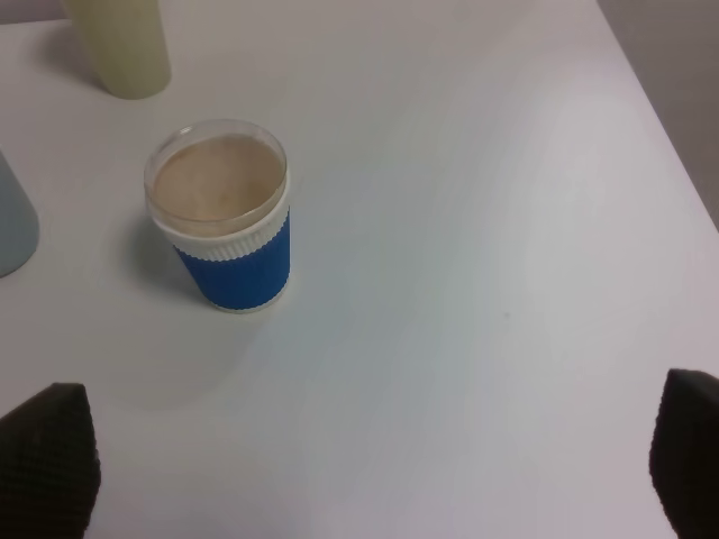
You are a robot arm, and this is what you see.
Operator: How far is it from the fingertips to the cup seen at x=236, y=257?
[A] 23.8 cm
[B] 5.1 cm
[C] 11.0 cm
Robot: [A]
